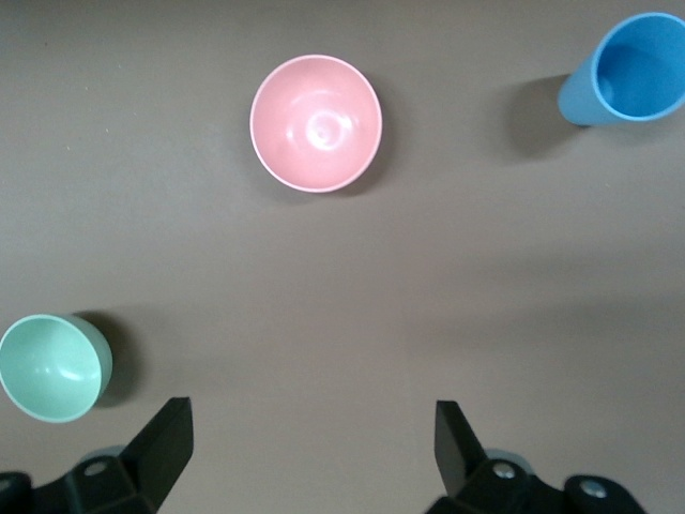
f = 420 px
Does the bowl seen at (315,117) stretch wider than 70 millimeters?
Yep

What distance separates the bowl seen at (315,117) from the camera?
About 464 millimeters from the camera.

